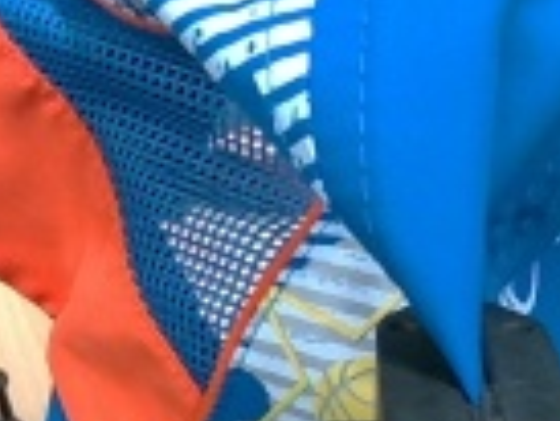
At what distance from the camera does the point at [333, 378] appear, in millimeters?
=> It's 128 millimeters away.
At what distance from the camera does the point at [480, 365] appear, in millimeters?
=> It's 93 millimeters away.
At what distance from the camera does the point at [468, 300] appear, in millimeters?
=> It's 94 millimeters away.
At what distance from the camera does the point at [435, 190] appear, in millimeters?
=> It's 96 millimeters away.
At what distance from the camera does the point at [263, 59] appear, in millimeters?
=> It's 104 millimeters away.
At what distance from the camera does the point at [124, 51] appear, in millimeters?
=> It's 134 millimeters away.
